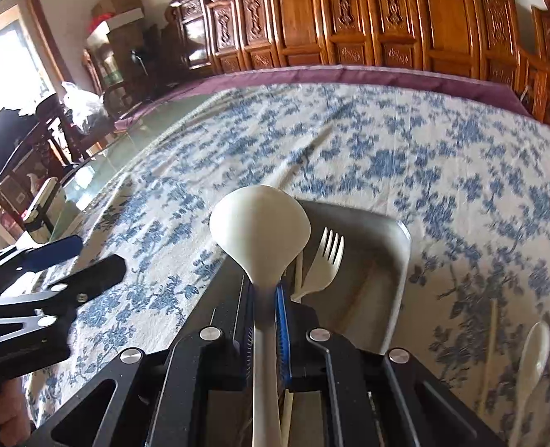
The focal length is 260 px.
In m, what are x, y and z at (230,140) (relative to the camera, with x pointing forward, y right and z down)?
(0.422, -0.077, -0.144)

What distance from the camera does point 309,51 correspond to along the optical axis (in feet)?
3.352

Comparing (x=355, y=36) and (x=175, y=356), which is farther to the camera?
(x=355, y=36)

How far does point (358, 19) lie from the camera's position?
0.814 meters

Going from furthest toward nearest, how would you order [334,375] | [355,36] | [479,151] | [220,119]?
[355,36], [220,119], [479,151], [334,375]

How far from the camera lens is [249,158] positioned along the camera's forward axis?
366mm

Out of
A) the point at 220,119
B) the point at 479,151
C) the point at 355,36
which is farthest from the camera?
the point at 355,36

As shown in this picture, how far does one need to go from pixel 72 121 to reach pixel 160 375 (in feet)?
6.391

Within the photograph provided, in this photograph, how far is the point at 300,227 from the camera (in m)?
0.136

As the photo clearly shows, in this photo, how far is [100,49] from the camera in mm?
1171

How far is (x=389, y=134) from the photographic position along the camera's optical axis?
1.090 feet

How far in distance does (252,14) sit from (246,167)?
1.222 metres

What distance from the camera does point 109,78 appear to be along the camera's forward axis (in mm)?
1317

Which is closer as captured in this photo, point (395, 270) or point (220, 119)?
point (395, 270)

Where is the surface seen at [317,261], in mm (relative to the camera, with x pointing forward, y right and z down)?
(194, 33, 29)

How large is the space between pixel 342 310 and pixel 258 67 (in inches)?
54.03

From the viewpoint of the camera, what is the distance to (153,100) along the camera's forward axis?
1.291 meters

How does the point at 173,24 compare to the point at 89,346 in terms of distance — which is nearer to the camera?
the point at 89,346

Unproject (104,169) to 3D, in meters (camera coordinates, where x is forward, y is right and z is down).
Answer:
(0.517, -0.416, -0.132)

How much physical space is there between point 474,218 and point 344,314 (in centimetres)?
17.2

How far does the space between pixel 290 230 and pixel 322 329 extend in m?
0.061

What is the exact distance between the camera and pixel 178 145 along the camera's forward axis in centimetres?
46.5

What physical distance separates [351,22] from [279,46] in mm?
397
